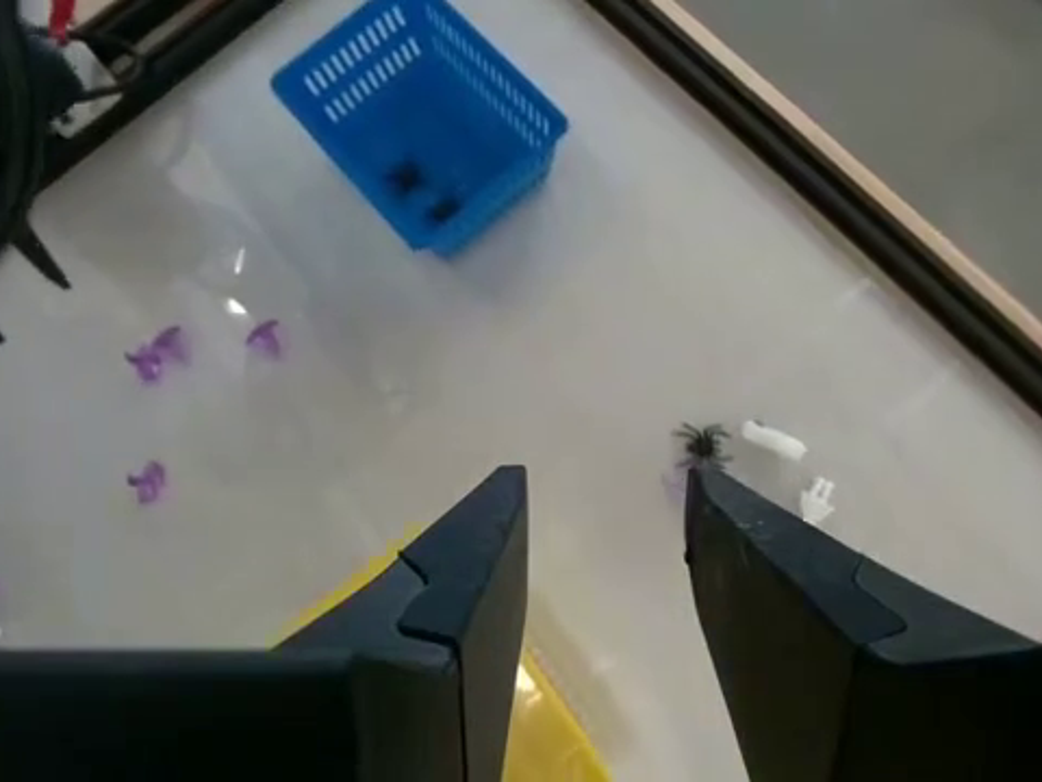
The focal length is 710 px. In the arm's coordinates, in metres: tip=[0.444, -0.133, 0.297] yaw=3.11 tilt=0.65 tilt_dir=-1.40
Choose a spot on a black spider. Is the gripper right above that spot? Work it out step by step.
Black spider: at (706, 437)
Going straight down, the gripper lands at: (656, 563)
Offset right in the picture ≈ 0.031 m
Offset up in the picture ≈ 0.070 m
Picture right, in the arm's axes = (cos(yaw), sin(yaw)) = (cos(3.11), sin(3.11)) = (-1.000, 0.032)
Picture up, in the arm's axes = (-sin(yaw), cos(yaw)) = (-0.032, -1.000)
Move = offset right × picture right + offset up × picture up = 0.031 × (-1.000, 0.032) + 0.070 × (-0.032, -1.000) = (-0.033, -0.069) m
New position = tip + move = (0.444, -0.133) + (-0.033, -0.069) = (0.411, -0.202) m
Length of the move = √((-0.033)² + (-0.069)²) = 0.076 m
Lined up (within 0.02 m)? 0.076 ≥ 0.02, so no
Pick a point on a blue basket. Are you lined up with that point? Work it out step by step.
Blue basket: at (417, 107)
Going straight down, the gripper lands at: (656, 563)
Offset right in the picture ≈ -0.145 m
Offset up in the picture ≈ 0.293 m
Picture right, in the arm's axes = (cos(yaw), sin(yaw)) = (cos(3.11), sin(3.11)) = (-1.000, 0.032)
Picture up, in the arm's axes = (-sin(yaw), cos(yaw)) = (-0.032, -1.000)
Move = offset right × picture right + offset up × picture up = -0.145 × (-1.000, 0.032) + 0.293 × (-0.032, -1.000) = (0.136, -0.298) m
New position = tip + move = (0.444, -0.133) + (0.136, -0.298) = (0.580, -0.431) m
Length of the move = √(0.136² + (-0.298)²) = 0.328 m
Lined up (within 0.02 m)? 0.328 ≥ 0.02, so no
